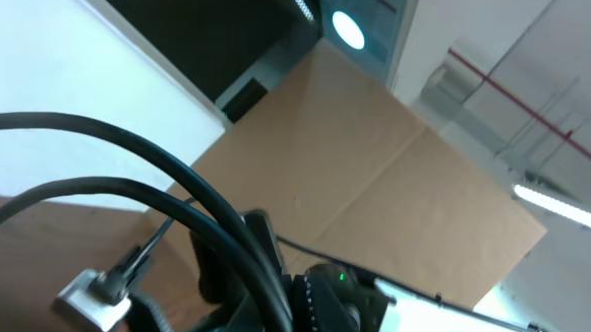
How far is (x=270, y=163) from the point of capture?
0.97 meters

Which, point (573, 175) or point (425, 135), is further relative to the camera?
point (573, 175)

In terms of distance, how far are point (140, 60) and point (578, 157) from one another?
9.927 feet

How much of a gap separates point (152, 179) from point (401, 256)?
70.6cm

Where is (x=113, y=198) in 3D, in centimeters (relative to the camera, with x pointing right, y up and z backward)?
(-47.4, -8.5, -85.0)

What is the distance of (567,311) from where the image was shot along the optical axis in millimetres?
2427

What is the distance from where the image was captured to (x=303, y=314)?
0.07 meters

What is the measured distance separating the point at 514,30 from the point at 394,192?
2016 millimetres

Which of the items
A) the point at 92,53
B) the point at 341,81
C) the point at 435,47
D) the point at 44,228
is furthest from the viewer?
the point at 435,47

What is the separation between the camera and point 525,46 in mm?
2224

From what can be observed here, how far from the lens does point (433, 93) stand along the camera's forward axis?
3.10 meters

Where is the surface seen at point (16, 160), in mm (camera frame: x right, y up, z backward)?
(-479, 9, -557)

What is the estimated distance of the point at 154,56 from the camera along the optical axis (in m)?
0.64

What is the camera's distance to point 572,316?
2.42 m

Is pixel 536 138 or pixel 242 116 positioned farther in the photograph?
pixel 536 138

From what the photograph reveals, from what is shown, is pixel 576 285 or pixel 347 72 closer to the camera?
pixel 347 72

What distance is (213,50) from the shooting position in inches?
32.46

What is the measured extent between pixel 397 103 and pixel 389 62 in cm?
118.0

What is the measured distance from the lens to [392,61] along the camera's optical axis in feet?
6.45

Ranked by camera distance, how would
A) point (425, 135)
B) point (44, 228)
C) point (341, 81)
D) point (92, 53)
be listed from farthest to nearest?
point (341, 81) → point (425, 135) → point (44, 228) → point (92, 53)

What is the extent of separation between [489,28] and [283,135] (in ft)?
6.71

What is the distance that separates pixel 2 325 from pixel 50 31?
401 millimetres

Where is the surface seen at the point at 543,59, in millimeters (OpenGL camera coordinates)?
(1640, 705, -2190)
